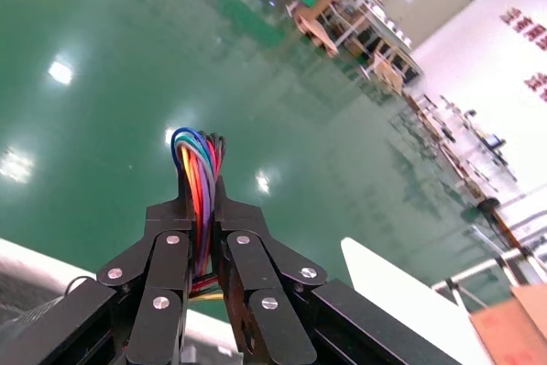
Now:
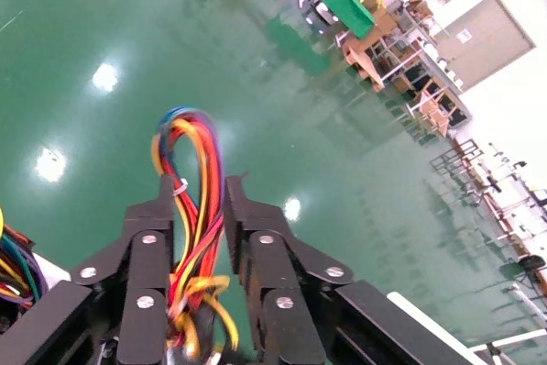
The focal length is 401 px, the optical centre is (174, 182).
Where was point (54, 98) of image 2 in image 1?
[2, 92]
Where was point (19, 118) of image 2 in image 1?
out of view
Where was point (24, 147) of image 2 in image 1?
out of view
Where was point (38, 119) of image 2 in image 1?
out of view
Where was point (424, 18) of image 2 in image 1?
out of view
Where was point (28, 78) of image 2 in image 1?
out of view
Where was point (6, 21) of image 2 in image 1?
out of view
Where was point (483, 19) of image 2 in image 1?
out of view
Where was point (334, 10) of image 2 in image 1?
out of view
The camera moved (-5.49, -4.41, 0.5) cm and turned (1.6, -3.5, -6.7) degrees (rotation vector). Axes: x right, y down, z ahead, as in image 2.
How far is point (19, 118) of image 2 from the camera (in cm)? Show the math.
In image 1: out of view, so can't triangulate
Depth ≈ 147.9 cm
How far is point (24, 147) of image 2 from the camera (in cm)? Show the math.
In image 1: out of view, so can't triangulate
Depth ≈ 142.5 cm
